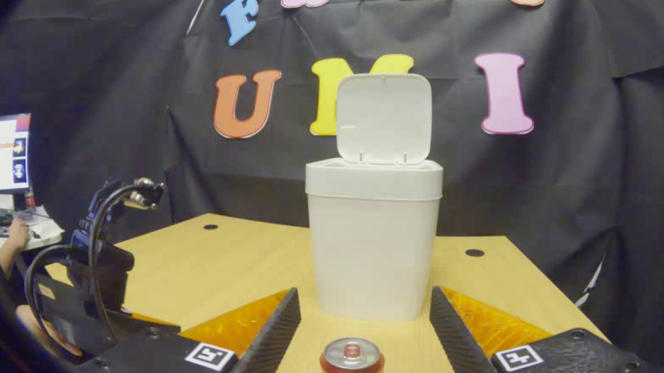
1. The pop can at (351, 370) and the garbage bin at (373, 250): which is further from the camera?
garbage bin
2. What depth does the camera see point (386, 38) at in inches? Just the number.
31.1
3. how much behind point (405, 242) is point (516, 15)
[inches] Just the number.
8.5
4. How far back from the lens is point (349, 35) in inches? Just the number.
32.6
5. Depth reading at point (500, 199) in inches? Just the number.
28.5
